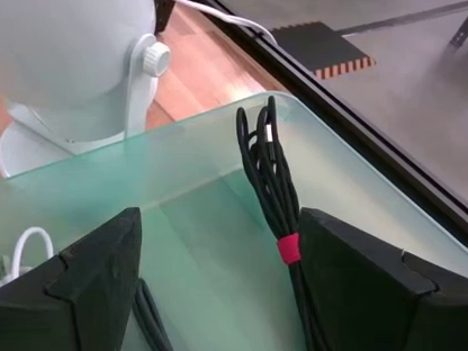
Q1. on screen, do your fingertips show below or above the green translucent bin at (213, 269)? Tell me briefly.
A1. The fingertips appear above the green translucent bin at (213, 269) in the image.

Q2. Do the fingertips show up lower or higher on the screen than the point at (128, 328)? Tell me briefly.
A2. In the shot, the fingertips appear higher than the point at (128, 328).

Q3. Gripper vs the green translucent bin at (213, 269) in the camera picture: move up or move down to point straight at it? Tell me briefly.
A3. Down from the camera's view.

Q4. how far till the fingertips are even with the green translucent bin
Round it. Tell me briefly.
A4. Looks like 10 cm.

